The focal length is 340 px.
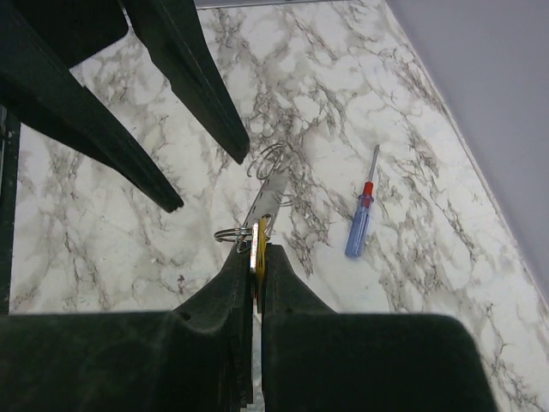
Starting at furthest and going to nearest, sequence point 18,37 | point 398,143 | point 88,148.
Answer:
point 398,143 > point 88,148 > point 18,37

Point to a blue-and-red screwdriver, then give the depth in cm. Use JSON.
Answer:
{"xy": [358, 226], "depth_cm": 48.3}

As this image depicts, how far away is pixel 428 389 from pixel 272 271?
0.078m

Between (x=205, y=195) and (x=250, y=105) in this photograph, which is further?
(x=250, y=105)

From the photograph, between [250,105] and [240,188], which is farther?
[250,105]

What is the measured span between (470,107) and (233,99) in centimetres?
40.4

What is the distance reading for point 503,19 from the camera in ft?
1.572

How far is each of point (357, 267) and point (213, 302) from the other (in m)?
0.417

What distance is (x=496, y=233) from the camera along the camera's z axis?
0.519 metres

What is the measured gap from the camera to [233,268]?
109mm

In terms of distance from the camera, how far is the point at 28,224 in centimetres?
45.4

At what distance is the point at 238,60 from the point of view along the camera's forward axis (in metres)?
0.608

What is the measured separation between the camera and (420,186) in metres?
0.539

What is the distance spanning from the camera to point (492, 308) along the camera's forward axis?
47.0 cm

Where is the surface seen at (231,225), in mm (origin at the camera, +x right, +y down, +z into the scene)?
(-66, 24, 481)

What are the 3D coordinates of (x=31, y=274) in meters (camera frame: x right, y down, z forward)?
(-0.318, 0.085, 0.429)

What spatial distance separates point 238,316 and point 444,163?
1.896ft

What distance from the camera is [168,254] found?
1.497 ft
